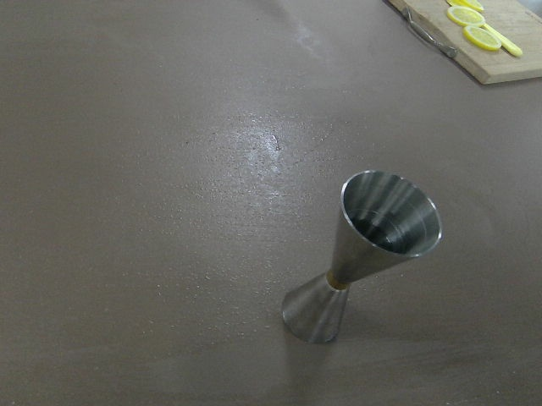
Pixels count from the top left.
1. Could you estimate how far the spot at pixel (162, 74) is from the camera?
0.378 metres.
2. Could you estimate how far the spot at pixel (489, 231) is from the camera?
0.356 metres.
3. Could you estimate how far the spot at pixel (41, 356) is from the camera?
0.208 metres.
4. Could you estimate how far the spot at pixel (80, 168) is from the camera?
0.288 metres.
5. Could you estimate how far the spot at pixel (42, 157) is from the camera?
0.286 metres.
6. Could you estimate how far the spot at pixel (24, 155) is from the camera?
0.283 metres.
